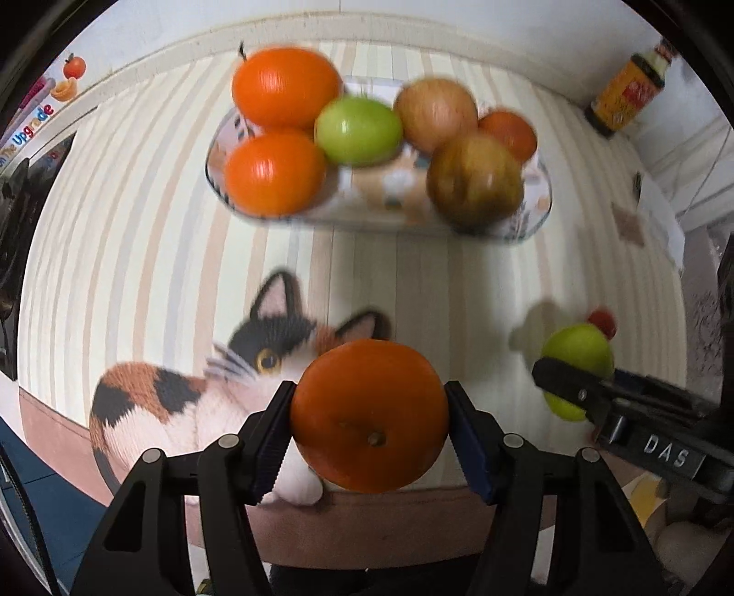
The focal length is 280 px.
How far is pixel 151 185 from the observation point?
18.7 centimetres

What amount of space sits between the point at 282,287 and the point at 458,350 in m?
0.13

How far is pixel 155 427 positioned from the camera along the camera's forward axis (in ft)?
0.52

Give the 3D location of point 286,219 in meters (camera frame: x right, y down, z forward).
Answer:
(-0.055, -0.061, 0.175)

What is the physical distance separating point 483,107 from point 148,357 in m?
0.40

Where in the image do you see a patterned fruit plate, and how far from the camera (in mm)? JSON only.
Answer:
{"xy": [536, 215], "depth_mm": 183}

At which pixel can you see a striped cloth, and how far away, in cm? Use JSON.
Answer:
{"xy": [137, 229], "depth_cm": 18.0}

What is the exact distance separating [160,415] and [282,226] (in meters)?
0.17

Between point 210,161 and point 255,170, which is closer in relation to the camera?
point 255,170

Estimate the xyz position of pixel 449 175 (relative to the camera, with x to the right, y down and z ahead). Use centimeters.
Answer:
(4.9, -8.3, 15.2)

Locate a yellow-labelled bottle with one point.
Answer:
(629, 91)

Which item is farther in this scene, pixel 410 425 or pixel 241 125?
pixel 241 125

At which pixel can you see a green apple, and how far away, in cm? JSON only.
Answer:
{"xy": [357, 131], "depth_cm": 14.8}

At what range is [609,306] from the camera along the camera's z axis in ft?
0.68

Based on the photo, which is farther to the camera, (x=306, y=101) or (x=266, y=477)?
(x=306, y=101)

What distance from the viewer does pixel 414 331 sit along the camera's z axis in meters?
0.19

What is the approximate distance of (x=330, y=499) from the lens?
0.16 m

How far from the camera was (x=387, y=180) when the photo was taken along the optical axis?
0.639ft

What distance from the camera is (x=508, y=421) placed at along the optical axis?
182mm

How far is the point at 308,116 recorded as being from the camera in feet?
0.52

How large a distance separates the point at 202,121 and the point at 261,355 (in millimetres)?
247
